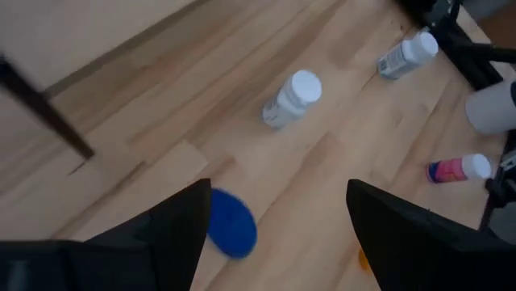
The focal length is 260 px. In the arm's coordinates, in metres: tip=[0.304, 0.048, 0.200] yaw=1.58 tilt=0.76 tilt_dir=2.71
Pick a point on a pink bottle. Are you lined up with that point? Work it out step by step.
Pink bottle: pixel (470, 166)
Going straight down, the gripper lands at: (217, 215)
Error right in the picture ≈ 0.385 m
Error up in the picture ≈ 0.081 m
Picture right, in the arm's axes = (cos(yaw), sin(yaw)) = (cos(1.58), sin(1.58)) = (-0.009, 1.000)
Picture up, in the arm's axes = (-sin(yaw), cos(yaw)) = (-1.000, -0.009)
Move = error right * picture right + error up * picture up = 0.385 * (-0.009, 1.000) + 0.081 * (-1.000, -0.009) = (-0.084, 0.384) m
New position = tip + move = (0.304, 0.048) + (-0.084, 0.384) = (0.220, 0.432) m
Distance to move = sqrt((-0.084)^2 + 0.384^2) = 0.393 m
Lined up (within 0.02 m)? 0.393 >= 0.02, so no
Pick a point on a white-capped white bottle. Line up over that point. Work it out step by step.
White-capped white bottle: pixel (285, 107)
Going straight down, the gripper lands at: (217, 215)
Error right in the picture ≈ 0.079 m
Error up in the picture ≈ 0.124 m
Picture right, in the arm's axes = (cos(yaw), sin(yaw)) = (cos(1.58), sin(1.58)) = (-0.009, 1.000)
Picture up, in the arm's axes = (-sin(yaw), cos(yaw)) = (-1.000, -0.009)
Move = error right * picture right + error up * picture up = 0.079 * (-0.009, 1.000) + 0.124 * (-1.000, -0.009) = (-0.125, 0.078) m
New position = tip + move = (0.304, 0.048) + (-0.125, 0.078) = (0.179, 0.126) m
Distance to move = sqrt((-0.125)^2 + 0.078^2) = 0.147 m
Already lined up (within 0.02 m)? 0.147 >= 0.02, so no
